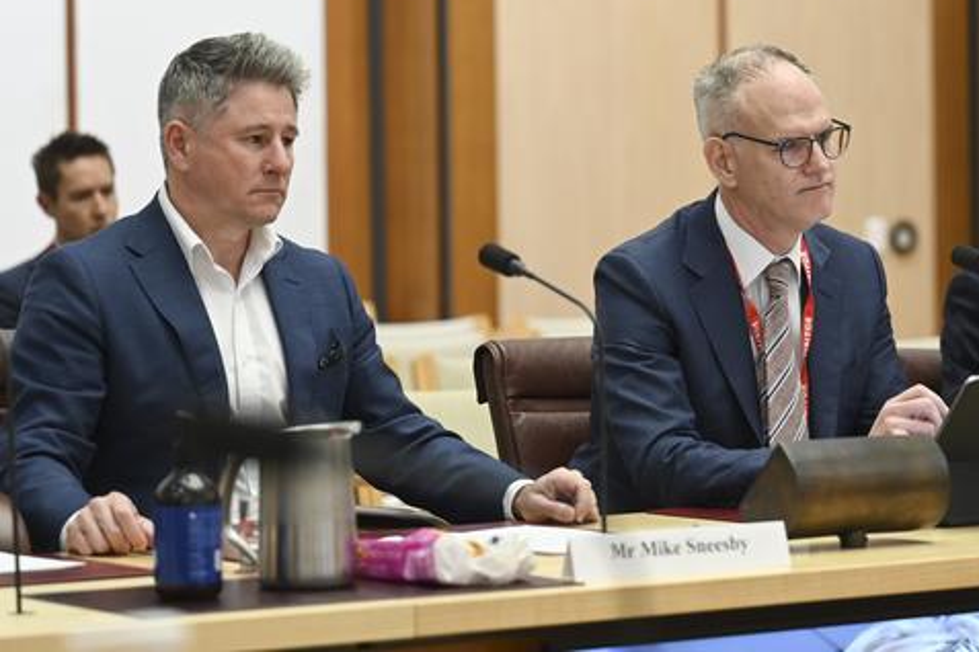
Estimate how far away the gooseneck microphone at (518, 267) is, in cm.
605.9
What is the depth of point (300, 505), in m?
5.012
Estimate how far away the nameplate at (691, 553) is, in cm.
534.0
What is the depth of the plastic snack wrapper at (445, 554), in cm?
512.5
